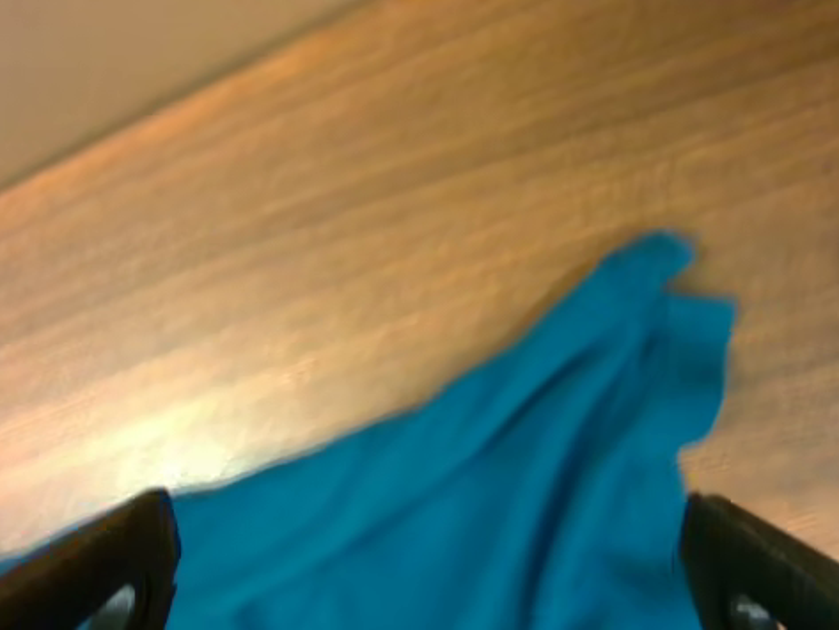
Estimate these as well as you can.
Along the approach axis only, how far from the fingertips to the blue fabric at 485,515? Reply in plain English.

In the pointing direction, the distance still to close between the jaws and the blue fabric at 485,515 is 108mm.

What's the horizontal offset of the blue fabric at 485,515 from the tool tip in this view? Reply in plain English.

The lateral move that lines the hand up with the blue fabric at 485,515 is 17mm to the right.

